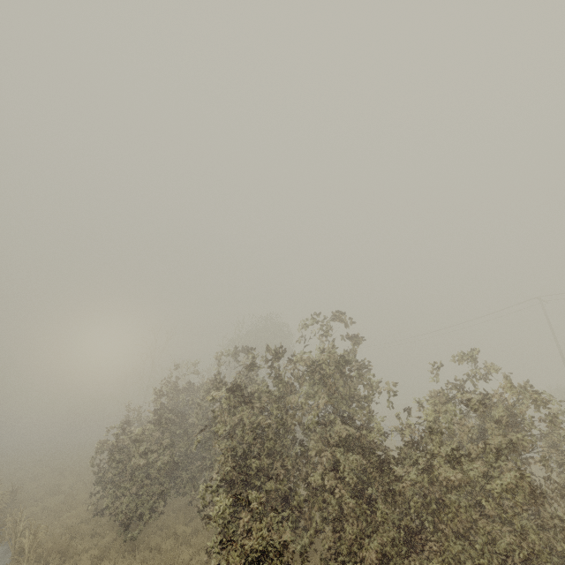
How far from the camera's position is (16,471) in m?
23.7

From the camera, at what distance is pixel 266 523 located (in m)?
6.04

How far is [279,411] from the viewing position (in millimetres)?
8516

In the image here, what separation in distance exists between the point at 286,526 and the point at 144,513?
7944 millimetres

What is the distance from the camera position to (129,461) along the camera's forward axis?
41.7 feet

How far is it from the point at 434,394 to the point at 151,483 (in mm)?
12420

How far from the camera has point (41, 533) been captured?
33.2 feet

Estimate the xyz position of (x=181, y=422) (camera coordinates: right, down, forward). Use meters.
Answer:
(-5.33, 7.38, 14.89)

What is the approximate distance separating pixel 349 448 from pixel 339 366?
7.27 feet

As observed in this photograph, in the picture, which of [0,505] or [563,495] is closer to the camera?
[563,495]

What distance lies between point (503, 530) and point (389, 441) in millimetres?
19306

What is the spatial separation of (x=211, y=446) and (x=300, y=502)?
20.0 feet

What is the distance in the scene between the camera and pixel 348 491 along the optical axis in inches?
286

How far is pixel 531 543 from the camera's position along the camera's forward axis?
20.8 ft

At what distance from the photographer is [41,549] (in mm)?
10414

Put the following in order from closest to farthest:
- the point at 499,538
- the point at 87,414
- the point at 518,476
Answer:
the point at 518,476
the point at 499,538
the point at 87,414

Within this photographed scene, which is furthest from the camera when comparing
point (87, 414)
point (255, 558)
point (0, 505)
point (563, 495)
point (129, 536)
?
point (87, 414)

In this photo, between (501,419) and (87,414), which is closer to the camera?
(501,419)

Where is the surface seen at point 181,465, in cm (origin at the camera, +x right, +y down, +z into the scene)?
(-472, 855, 1319)

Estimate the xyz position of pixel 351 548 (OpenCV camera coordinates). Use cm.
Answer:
(167, 640, 680)
